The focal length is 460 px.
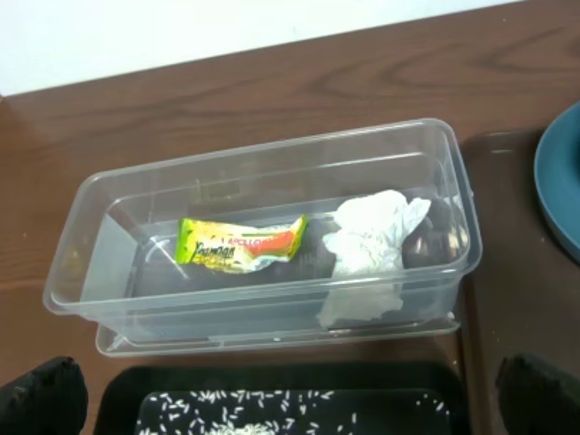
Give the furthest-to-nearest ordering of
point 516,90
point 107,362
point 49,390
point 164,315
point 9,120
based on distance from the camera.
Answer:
point 9,120 > point 516,90 > point 107,362 > point 164,315 > point 49,390

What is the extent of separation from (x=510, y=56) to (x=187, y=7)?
15.78 inches

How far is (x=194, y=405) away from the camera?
0.375m

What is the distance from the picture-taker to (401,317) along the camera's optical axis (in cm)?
35.5

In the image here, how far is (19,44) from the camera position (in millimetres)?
663

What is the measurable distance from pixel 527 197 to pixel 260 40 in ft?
1.324

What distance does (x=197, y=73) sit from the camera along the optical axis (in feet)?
2.102

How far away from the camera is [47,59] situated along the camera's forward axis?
2.226 feet

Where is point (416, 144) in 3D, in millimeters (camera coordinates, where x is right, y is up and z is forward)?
(101, 58, 368)

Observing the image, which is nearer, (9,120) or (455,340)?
(455,340)

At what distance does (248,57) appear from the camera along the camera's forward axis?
633mm

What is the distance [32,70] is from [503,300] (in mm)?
714

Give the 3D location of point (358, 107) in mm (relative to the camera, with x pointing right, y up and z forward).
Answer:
(78, 124, 526)

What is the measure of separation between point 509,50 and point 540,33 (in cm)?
4.2

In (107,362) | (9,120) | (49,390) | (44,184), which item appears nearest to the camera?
(49,390)

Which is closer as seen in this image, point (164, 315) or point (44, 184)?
point (164, 315)

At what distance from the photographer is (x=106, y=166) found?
0.578 m

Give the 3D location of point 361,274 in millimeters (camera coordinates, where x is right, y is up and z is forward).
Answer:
(58, -46, 375)

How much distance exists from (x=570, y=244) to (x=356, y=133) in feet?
0.604

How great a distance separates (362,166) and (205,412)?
239mm

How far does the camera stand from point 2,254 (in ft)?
1.758

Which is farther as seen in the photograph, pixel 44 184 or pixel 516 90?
pixel 44 184

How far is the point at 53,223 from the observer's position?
545 mm
